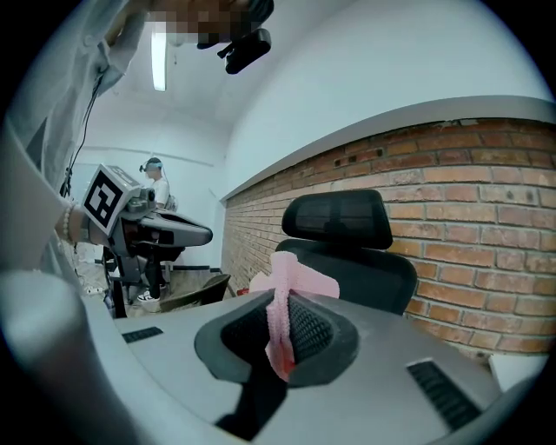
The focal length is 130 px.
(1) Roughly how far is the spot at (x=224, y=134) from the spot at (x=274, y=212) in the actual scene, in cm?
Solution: Around 272.8 cm.
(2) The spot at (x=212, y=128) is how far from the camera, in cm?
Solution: Around 234.7 cm.
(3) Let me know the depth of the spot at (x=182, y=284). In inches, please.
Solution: Around 63.9 in.
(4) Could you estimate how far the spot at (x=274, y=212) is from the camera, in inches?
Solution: Around 39.8 in.
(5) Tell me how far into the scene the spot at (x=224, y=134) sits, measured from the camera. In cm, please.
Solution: Around 251.2 cm.
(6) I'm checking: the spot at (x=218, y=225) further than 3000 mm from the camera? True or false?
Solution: False.
